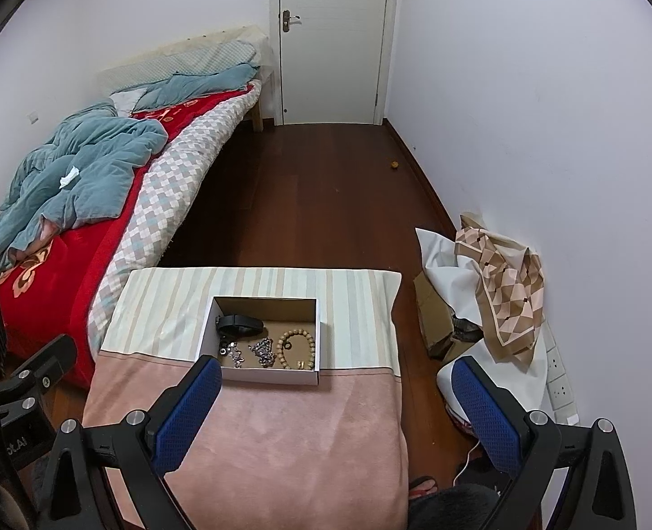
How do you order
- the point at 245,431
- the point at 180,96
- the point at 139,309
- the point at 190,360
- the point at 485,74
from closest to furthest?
1. the point at 245,431
2. the point at 190,360
3. the point at 139,309
4. the point at 485,74
5. the point at 180,96

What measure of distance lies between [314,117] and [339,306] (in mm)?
2077

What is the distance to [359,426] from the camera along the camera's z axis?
355 millimetres

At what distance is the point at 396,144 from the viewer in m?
1.899

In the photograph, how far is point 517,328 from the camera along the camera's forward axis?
23.25 inches

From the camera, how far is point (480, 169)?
916 millimetres

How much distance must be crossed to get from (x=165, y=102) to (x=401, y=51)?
1.651 meters

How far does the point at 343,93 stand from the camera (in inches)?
76.07

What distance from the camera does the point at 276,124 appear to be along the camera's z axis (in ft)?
6.951

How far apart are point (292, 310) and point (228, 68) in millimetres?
1985

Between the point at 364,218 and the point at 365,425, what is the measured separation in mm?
1079

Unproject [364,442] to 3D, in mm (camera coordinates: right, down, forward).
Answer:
(54, 254, 337)

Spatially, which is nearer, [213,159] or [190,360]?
[190,360]

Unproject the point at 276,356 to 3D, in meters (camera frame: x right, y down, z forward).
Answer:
(-0.081, 0.147, 0.427)

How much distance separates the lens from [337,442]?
338 millimetres

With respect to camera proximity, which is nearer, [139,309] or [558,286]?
[139,309]

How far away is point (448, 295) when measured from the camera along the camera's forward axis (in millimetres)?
771

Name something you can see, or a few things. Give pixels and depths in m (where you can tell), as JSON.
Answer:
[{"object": "shallow white cardboard box", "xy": [266, 376], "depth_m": 0.367}, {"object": "cloth-covered table", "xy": [270, 432], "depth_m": 0.346}, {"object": "black band", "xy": [239, 323]}, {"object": "bed", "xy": [89, 188]}, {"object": "wooden bead bracelet", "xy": [294, 344]}]
